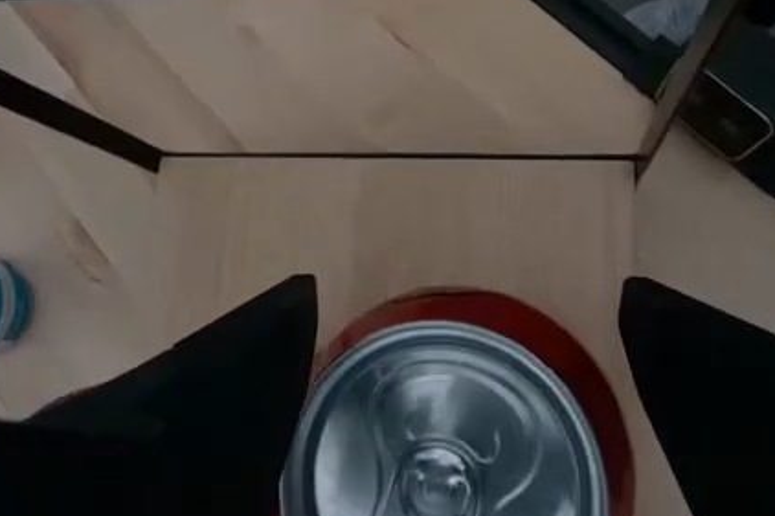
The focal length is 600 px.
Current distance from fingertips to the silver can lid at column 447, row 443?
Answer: 0.025 m
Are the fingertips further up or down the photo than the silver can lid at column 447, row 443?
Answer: up
